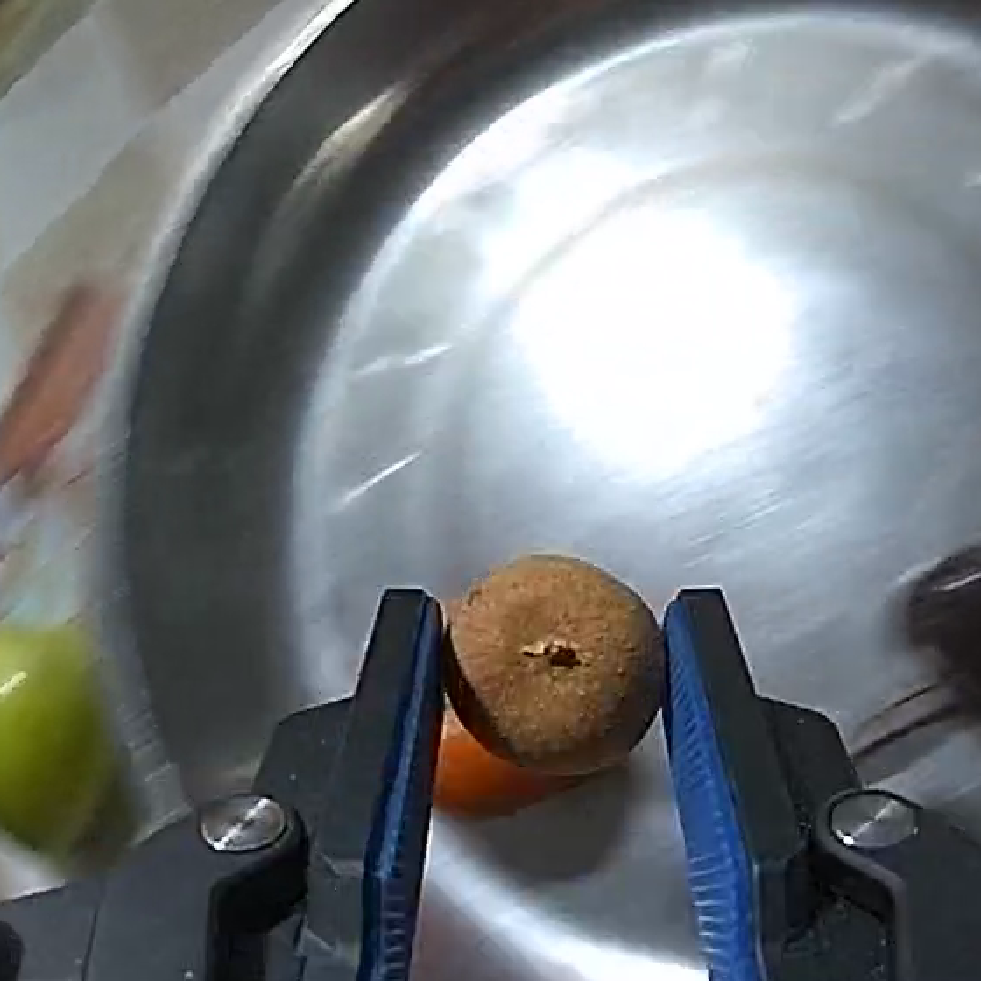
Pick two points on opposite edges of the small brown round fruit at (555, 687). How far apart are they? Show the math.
Real size ~ 2.5 cm
Edge pixels: (555, 556), (555, 773)
Size in the image = 773 - 556 = 217 px
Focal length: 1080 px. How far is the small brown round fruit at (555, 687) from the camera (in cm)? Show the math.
Distance from the camera = focal length * real size / size in the image = 1080 * 2.5 / 217 = 12.4 cm
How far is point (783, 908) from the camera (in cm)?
7.0
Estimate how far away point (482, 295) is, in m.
0.209
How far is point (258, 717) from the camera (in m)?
0.185
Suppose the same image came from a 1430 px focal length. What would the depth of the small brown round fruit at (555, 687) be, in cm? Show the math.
Distance from the camera = focal length * real size / size in the image = 1430 * 2.5 / 217 = 16.5 cm
